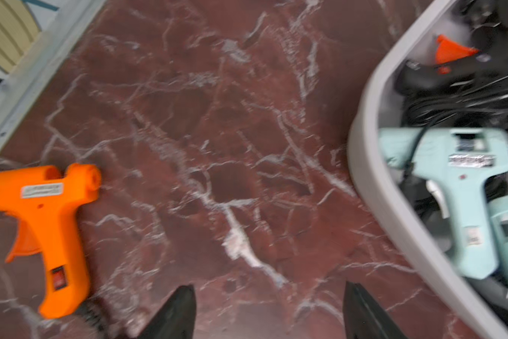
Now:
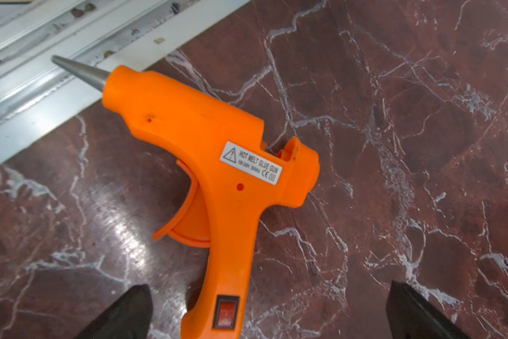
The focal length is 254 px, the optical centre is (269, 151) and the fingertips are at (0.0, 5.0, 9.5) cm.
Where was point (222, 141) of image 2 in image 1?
[19, 188]
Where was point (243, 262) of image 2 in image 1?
[58, 244]
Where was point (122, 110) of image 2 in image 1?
out of view
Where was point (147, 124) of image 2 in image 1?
out of view
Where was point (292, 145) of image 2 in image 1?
[67, 168]
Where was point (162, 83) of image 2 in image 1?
out of view
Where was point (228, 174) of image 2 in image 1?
[30, 203]
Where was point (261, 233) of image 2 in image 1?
[88, 228]
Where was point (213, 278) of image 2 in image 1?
[45, 263]
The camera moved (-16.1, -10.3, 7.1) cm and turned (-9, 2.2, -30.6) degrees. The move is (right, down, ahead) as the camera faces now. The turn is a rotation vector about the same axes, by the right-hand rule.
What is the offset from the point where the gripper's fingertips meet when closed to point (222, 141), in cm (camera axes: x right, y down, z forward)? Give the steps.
In image 1: (19, 188)
Lens distortion: small
Without the rotation = (19, 188) rotated by (9, -2.2, 30.6) degrees = (19, 6)
Disparity in x = 19 - 222 = -203 px
Pixels from centre = 19 - 269 = -250 px
Depth = (focal length * move right - pixels from centre * move ahead) / disparity = (254 * (-16.1) - (-250) * 7.1) / (-203) = (-4089.4 - (-1775)) / (-203) = -2314.4 / (-203) = 11.4 cm
Right of the camera = (x - centre x) * depth / focal length = (222 - 269) * 11.4 / 254 = -2.1 cm
Down from the camera = (y - centre y) * depth / focal length = (141 - 151) * 11.4 / 254 = -0.4 cm
Offset = (right, down, depth) - fingertips = (-2.1, -0.4, 11.4) - (0.0, 5.0, 9.5) = (-2.1, -5.4, 1.9) cm
Between the fingers? no
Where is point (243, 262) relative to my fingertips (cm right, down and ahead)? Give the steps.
In image 1: (58, 244)
Lens distortion: small
Without the rotation = (58, 244) rotated by (9, -2.2, 30.6) degrees = (35, 81)
Disparity in x = 35 - 243 = -208 px
Pixels from centre = 35 - 269 = -234 px
Depth = (focal length * move right - pixels from centre * move ahead) / disparity = (254 * (-16.1) - (-234) * 7.1) / (-208) = (-4089.4 - (-1661.4)) / (-208) = -2428 / (-208) = 11.7 cm
Right of the camera ≈ -1.2 cm
Down from the camera ≈ 4.8 cm
Offset = (right, down, depth) - fingertips = (-1.2, 4.8, 11.7) - (0.0, 5.0, 9.5) = (-1.2, -0.2, 2.2) cm
Between the fingers? no
